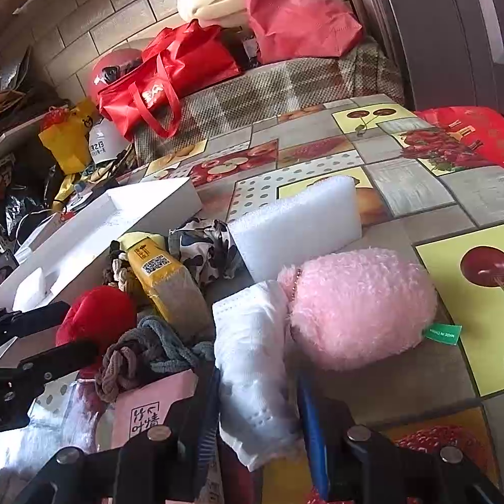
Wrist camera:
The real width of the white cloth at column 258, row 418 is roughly two centimetres.
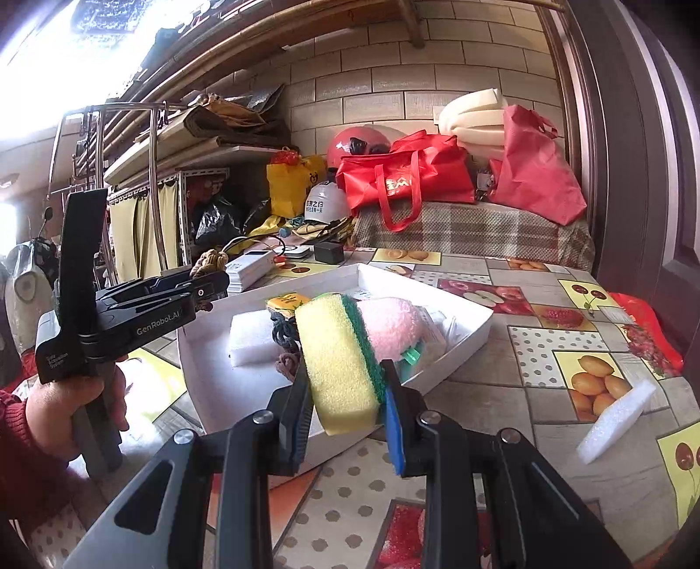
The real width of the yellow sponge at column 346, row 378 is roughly three centimetres.
